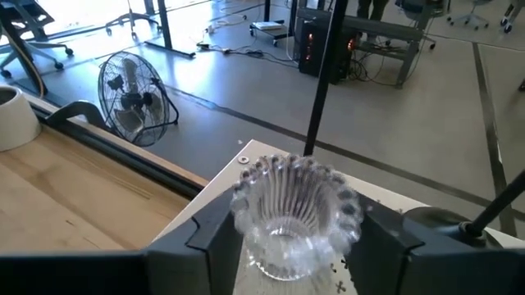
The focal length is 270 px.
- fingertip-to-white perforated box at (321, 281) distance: 7.0 centimeters
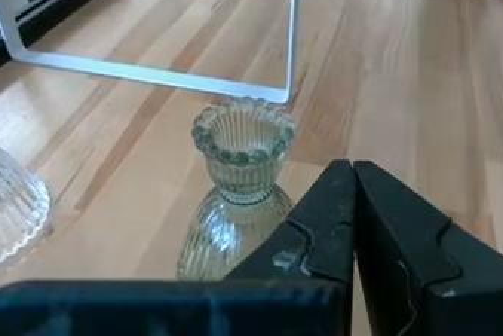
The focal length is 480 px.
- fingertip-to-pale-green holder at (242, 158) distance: 7.7 centimeters
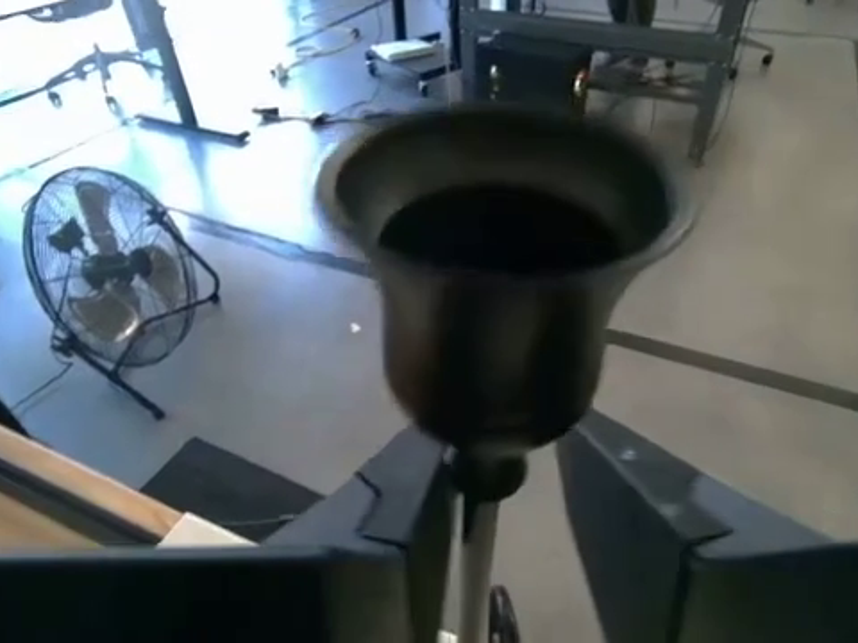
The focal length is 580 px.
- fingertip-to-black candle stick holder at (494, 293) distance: 5.2 centimeters
